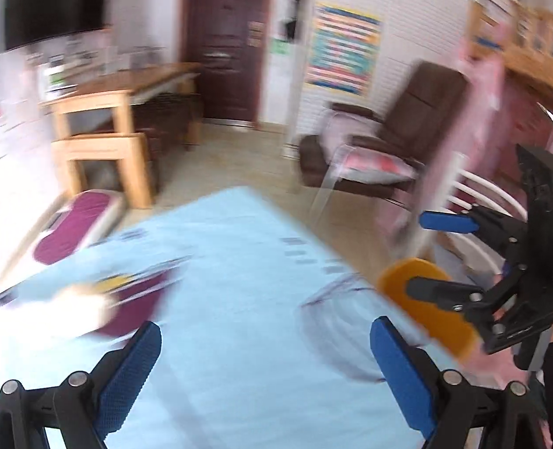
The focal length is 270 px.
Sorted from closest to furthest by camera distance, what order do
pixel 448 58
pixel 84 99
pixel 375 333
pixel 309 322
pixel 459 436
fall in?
1. pixel 459 436
2. pixel 375 333
3. pixel 309 322
4. pixel 84 99
5. pixel 448 58

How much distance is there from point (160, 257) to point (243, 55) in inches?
102.14

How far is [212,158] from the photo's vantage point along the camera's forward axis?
2.058m

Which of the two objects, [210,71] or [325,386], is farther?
[210,71]

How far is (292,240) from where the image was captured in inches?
12.88

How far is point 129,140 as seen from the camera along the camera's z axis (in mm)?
1229

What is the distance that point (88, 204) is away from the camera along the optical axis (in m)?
1.277

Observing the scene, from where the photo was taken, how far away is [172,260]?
0.276m

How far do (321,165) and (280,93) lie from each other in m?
1.587

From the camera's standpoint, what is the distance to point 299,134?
7.051 ft

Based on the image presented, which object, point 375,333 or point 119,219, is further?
point 119,219

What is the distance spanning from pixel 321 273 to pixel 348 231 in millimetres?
1340

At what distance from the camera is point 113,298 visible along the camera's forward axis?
226 millimetres

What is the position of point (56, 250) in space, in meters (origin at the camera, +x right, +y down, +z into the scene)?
(-1.071, 0.100, 0.990)

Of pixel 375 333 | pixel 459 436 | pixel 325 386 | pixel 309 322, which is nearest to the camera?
pixel 459 436

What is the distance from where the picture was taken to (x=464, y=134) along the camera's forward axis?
0.984 meters

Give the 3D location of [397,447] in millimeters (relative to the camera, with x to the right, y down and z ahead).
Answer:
(104, 179, 148)

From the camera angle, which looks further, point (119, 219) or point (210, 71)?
point (210, 71)

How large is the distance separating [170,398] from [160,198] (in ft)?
5.221

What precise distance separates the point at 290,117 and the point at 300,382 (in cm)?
212.3

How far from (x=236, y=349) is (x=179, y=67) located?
2070 mm

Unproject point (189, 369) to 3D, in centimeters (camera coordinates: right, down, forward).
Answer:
(-7.0, 11.7, 18.8)

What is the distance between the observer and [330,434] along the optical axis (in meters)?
0.158
